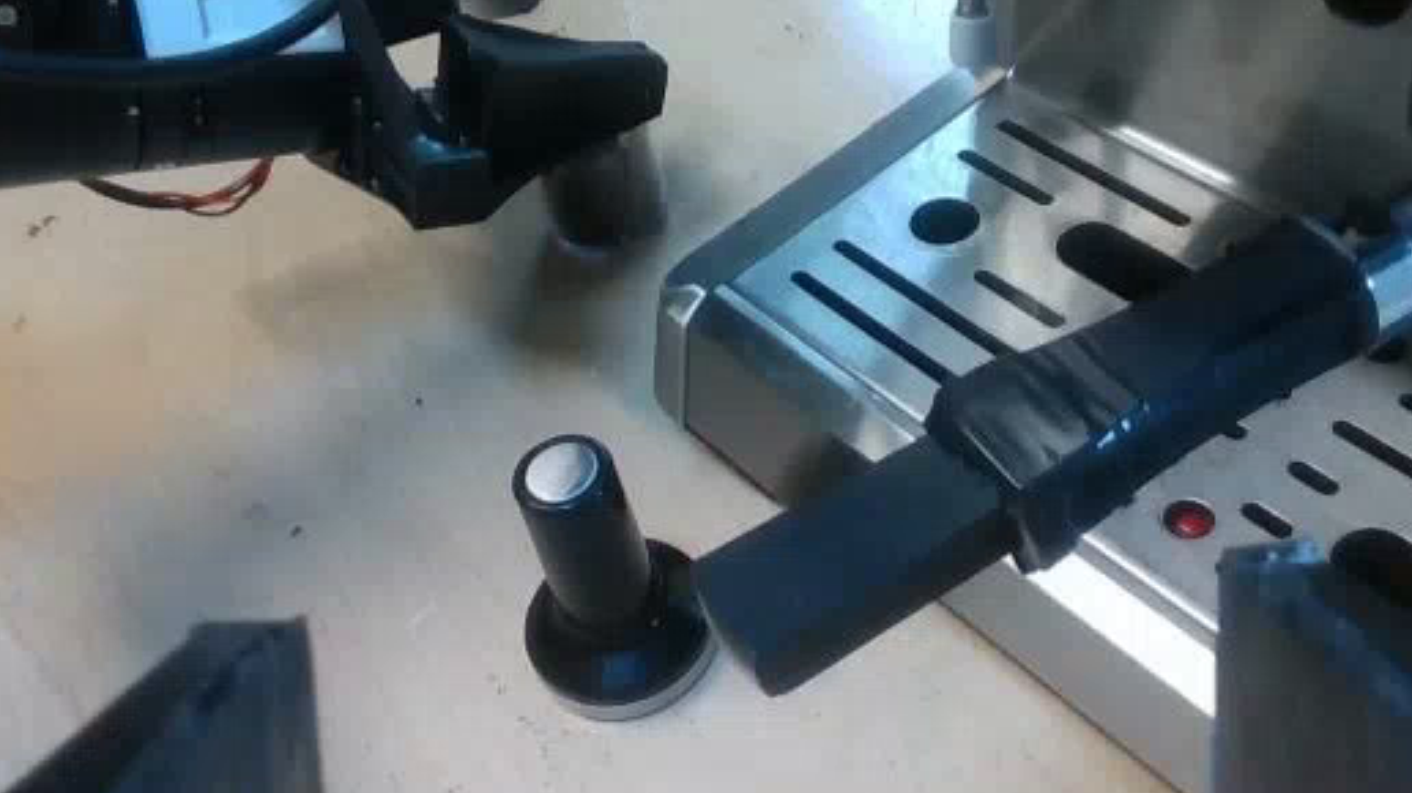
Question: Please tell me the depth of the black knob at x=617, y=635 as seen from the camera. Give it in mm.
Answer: 418 mm

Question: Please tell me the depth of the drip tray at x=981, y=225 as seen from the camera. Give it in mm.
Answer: 445 mm

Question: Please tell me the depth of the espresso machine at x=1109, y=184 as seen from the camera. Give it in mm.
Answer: 447 mm

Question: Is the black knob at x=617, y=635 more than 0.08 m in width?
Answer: no

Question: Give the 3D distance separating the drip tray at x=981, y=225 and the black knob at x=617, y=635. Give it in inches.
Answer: 5.7 in

